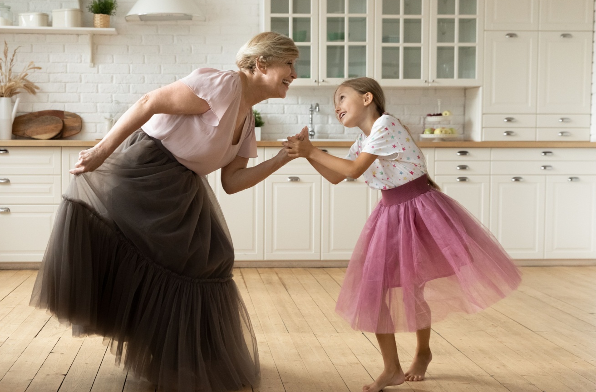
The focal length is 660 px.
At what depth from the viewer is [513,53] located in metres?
5.02

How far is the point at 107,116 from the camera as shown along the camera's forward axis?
16.6ft

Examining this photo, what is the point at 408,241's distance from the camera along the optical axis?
2.34 metres

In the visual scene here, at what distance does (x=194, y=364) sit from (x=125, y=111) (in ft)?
10.7

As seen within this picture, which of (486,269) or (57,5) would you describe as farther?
(57,5)

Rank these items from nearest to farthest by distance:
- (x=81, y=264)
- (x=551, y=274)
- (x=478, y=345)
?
(x=81, y=264), (x=478, y=345), (x=551, y=274)

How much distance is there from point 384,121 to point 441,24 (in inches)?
115

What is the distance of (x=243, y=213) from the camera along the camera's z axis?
15.4 ft

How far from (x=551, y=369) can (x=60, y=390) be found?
6.04 feet

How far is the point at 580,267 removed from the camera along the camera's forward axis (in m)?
4.94

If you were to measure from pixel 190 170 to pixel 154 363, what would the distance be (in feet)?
2.20

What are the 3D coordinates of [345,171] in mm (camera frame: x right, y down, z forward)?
(166, -87, 2309)

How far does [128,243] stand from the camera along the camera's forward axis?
2194mm

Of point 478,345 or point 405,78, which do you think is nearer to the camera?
point 478,345

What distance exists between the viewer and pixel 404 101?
5.34m

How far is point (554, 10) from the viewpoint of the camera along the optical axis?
4.99 meters

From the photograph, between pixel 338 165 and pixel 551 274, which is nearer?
pixel 338 165

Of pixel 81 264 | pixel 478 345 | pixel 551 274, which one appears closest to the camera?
pixel 81 264

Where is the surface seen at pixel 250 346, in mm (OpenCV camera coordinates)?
(-179, 561, 2468)

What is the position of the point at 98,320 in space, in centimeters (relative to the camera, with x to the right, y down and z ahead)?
(-66, 41, 218)

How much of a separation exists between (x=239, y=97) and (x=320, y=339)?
4.33 ft

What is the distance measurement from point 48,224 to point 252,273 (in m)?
1.47

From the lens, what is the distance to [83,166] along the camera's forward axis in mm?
2090
